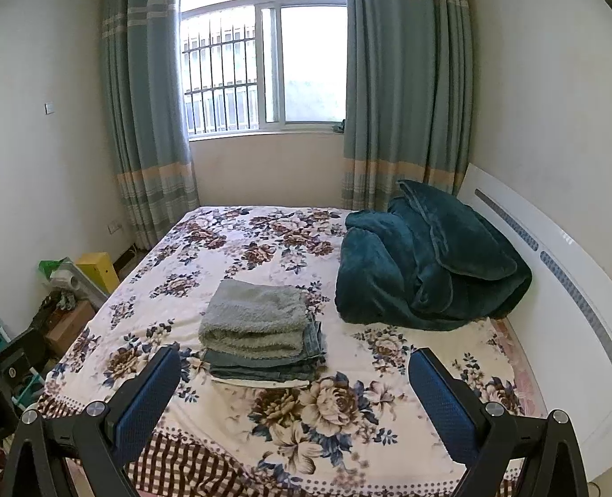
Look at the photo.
Estimate the camera's range to pixel (58,288). Measure in m. A rough figure will do. Answer in a sentence.
Answer:
It's 1.2 metres away.
How far from the camera would you say pixel (67,248) is? Measure in m. A rough figure will do. Tell me briefly.
Answer:
About 1.5 metres from the camera.
Of the two, pixel (398,78) and pixel (378,303), which one is farther back? Answer in a sentence.
Answer:
I think pixel (398,78).
Which sits closer to the camera, pixel (402,54) or pixel (177,474), in this frame? Answer in a sentence.
Answer:
The closer one is pixel (177,474).
In this picture, how far from the camera is pixel (343,485)? Measure in m. A rough figure will do. Tell me briefly.
Answer:
Approximately 0.5 metres.
What's the as-the-crow-flies distance from pixel (67,248) to pixel (402,54)? Measure in m. A rough figure will do. Tell me briefly.
Answer:
Around 2.7 metres, point to point.
